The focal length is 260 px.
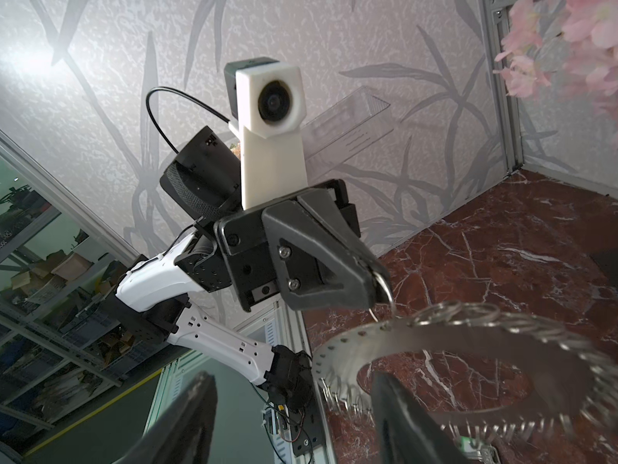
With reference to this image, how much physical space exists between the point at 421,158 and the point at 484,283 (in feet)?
1.106

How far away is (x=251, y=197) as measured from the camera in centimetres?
17.2

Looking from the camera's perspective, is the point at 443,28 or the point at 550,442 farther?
the point at 443,28

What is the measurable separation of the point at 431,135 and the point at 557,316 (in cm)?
45.3

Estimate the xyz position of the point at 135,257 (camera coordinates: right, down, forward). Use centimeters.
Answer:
(-47.8, 6.5, 68.3)

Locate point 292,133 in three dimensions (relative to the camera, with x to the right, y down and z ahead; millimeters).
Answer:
(-11, -59, 169)

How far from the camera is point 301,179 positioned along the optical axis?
18.4cm

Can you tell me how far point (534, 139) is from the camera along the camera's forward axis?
0.696m

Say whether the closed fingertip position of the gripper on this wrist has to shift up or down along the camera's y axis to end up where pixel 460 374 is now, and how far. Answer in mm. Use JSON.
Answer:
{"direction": "down", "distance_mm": 185}

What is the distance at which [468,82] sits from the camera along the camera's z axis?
2.192 feet

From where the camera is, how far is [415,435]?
6.8 cm

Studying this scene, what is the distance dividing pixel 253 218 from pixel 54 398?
3.724 metres

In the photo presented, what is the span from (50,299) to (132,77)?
7.634ft

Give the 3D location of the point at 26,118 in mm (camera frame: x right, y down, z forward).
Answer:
(-594, -221, 507)

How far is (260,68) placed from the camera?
0.444ft

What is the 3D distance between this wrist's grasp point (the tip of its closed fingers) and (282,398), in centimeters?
48.7

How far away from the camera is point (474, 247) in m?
0.642

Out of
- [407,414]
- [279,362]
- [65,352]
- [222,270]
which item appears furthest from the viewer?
[65,352]

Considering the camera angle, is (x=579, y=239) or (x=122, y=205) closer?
(x=579, y=239)

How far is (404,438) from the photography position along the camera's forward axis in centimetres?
7.4

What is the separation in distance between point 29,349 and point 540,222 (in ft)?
11.720

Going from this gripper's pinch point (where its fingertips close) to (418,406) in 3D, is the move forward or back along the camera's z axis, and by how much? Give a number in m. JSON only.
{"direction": "back", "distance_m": 0.018}

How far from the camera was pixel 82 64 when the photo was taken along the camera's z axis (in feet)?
1.610

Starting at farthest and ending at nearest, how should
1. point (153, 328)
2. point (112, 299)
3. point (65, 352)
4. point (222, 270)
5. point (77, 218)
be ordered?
point (65, 352) > point (77, 218) > point (153, 328) > point (112, 299) > point (222, 270)

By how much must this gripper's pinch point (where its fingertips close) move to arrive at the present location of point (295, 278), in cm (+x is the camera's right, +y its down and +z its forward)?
(-0.4, -2.4, 7.0)

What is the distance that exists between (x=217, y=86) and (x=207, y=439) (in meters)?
0.618

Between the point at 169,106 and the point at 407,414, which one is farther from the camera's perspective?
the point at 169,106
